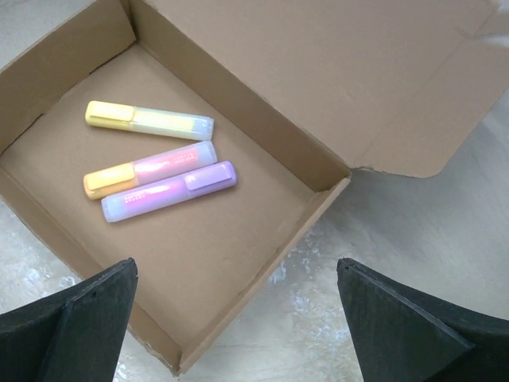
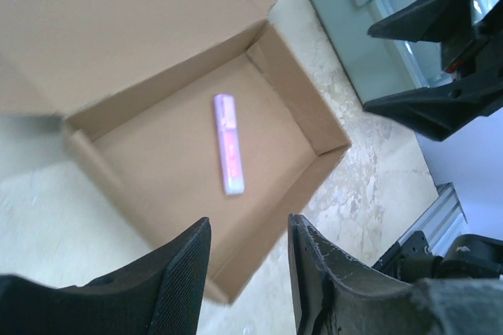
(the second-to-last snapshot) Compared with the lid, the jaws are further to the left in the image.
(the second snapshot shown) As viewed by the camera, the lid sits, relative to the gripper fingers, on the left.
